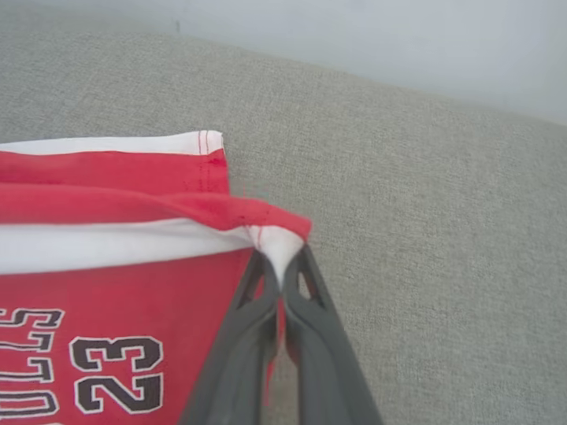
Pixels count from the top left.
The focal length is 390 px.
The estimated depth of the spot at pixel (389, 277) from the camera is 22.2 cm.
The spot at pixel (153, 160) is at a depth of 23.7 cm.
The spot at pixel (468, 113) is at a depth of 32.6 cm.
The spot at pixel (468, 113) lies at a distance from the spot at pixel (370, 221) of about 16.1 cm.
